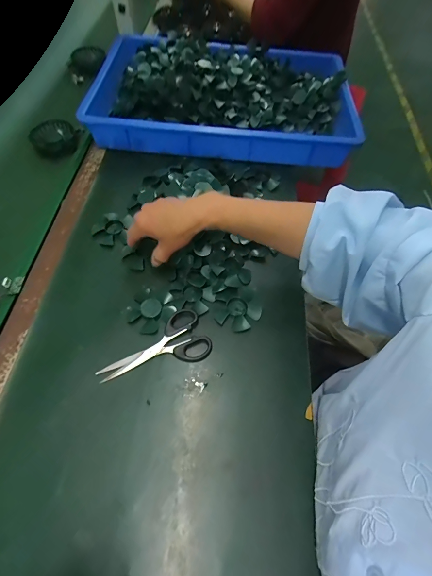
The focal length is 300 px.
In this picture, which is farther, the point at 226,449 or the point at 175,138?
the point at 175,138

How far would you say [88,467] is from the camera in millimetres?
351

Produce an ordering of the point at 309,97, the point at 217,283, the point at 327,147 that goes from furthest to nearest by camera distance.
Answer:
the point at 309,97 → the point at 327,147 → the point at 217,283

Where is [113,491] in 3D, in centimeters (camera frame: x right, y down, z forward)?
(-11.7, 23.3, 34.2)

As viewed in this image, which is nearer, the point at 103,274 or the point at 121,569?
the point at 121,569

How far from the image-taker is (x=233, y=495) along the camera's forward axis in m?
0.340

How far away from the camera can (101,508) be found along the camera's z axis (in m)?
0.334

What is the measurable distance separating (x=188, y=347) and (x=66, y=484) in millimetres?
209

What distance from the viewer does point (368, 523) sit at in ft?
0.747

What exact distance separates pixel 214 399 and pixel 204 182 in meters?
0.354

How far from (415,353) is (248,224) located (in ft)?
0.746

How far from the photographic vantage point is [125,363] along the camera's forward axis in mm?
411

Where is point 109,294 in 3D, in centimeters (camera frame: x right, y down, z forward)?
(-16.3, 0.9, 45.8)

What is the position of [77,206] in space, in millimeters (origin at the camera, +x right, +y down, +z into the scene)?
(-259, -153, 559)

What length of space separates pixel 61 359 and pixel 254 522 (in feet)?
1.008

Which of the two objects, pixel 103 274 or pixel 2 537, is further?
pixel 103 274

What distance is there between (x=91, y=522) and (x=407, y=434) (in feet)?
1.090

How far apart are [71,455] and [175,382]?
0.145 meters

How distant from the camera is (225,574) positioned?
1.000ft

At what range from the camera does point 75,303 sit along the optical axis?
1.445 feet

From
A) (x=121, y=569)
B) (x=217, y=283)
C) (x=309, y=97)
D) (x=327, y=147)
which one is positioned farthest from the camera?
(x=309, y=97)

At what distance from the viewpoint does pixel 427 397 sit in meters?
0.216

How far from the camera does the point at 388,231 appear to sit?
32.4cm
